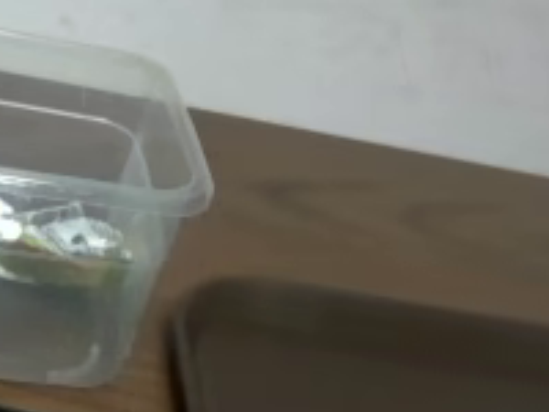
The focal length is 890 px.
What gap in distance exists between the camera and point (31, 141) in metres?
0.407

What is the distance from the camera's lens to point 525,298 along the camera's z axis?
0.541 metres

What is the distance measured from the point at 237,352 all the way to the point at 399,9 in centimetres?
32.3

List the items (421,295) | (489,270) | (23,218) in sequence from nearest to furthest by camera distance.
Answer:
(23,218), (421,295), (489,270)

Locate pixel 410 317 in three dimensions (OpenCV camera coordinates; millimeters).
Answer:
(64, 55, 469)

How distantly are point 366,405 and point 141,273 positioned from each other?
132mm

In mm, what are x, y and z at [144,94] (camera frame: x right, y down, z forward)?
(-60, -51, 407)

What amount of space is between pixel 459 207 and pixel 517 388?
0.618 feet

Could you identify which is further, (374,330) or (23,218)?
(374,330)

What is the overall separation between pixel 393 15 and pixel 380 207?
0.143 meters

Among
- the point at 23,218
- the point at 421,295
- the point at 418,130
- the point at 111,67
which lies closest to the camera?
the point at 23,218

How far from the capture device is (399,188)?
61.9 cm

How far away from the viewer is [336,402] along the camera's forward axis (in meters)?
0.399

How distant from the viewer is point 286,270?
1.592 feet

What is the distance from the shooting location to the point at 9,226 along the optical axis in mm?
298

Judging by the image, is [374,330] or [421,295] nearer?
[374,330]

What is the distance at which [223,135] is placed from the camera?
1.995 ft

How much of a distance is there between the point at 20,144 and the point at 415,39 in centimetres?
33.7

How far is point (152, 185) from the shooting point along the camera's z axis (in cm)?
37.2

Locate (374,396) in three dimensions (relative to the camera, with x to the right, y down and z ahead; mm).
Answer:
(41, 84, 412)

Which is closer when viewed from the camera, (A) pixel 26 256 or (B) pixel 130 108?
(A) pixel 26 256

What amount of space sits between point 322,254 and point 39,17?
0.821 ft

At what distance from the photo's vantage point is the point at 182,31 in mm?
616
